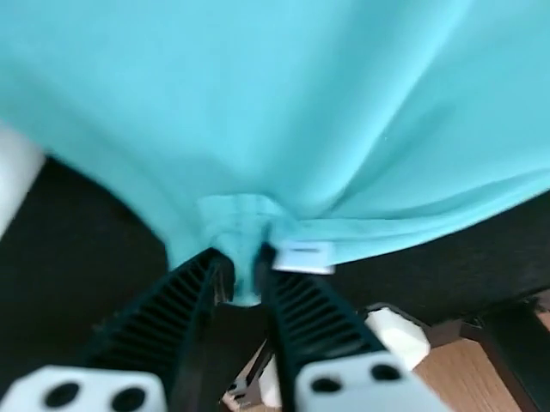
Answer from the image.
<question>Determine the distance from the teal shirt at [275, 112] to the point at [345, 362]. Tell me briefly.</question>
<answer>About 0.08 m, straight-line.</answer>
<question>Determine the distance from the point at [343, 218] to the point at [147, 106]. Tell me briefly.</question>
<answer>About 0.08 m, straight-line.</answer>
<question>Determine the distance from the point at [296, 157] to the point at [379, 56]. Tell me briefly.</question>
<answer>About 0.04 m, straight-line.</answer>
